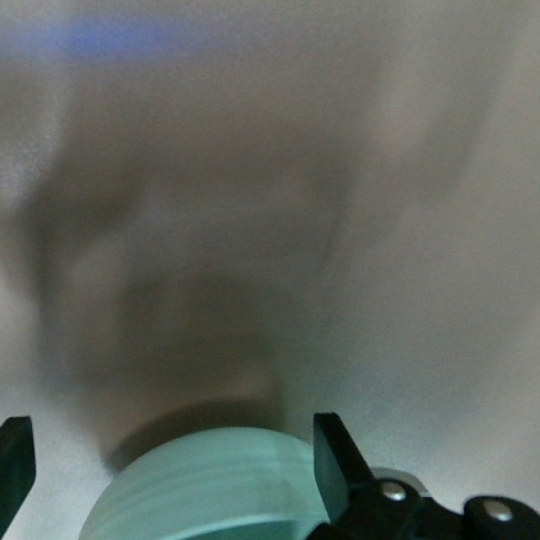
Measured at the fingertips, my distance to the green bowl seen at x=204, y=491 is 25 mm.
